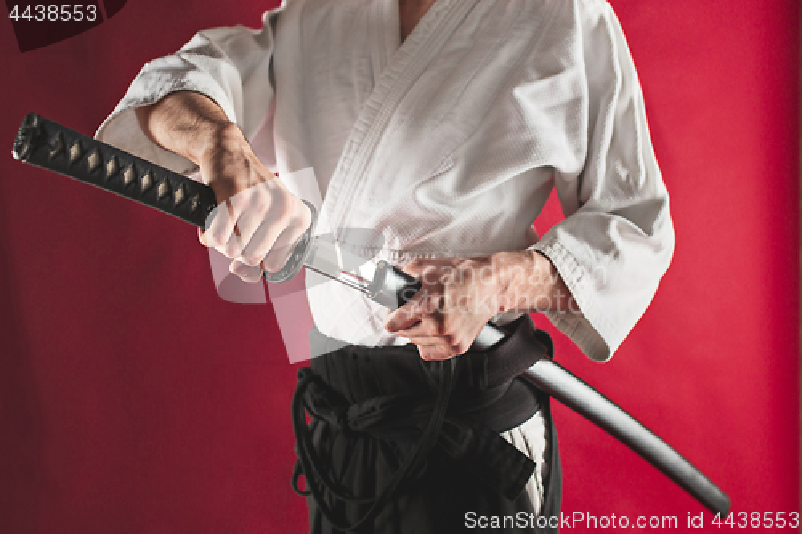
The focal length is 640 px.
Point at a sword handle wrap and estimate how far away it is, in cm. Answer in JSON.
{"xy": [130, 178], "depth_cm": 52.1}
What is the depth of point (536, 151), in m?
0.763
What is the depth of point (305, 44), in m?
0.877
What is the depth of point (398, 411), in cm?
76.8
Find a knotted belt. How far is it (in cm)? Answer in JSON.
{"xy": [419, 412], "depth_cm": 76.2}
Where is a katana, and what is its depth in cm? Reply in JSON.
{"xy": [336, 268], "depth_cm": 62.8}
